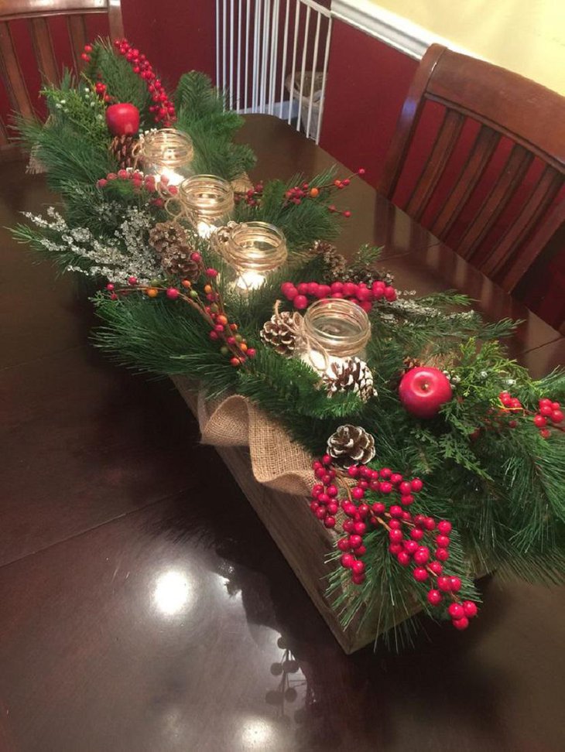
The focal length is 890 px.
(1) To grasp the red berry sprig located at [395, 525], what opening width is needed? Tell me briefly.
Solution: About 117 mm, judging by the image.
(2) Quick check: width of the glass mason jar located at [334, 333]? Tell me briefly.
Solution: It measures about 88 mm.
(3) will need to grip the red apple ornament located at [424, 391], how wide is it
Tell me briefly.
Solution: 58 mm or so.
